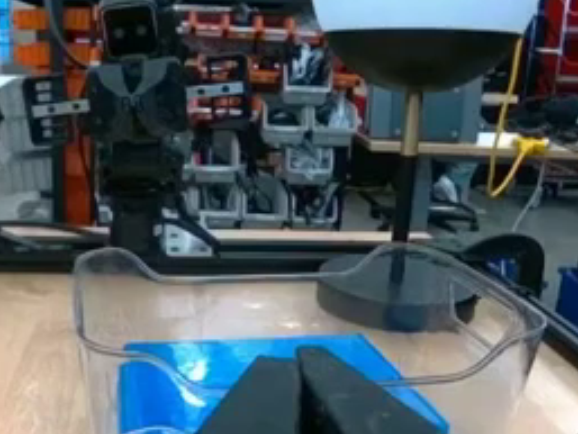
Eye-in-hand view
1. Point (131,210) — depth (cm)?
75.1 cm
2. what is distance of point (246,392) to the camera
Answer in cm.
8.6 cm
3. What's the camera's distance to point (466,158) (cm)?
232.3 cm
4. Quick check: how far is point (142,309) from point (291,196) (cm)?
173.3 cm
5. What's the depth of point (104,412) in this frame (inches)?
18.6 in
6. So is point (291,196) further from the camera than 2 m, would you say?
yes
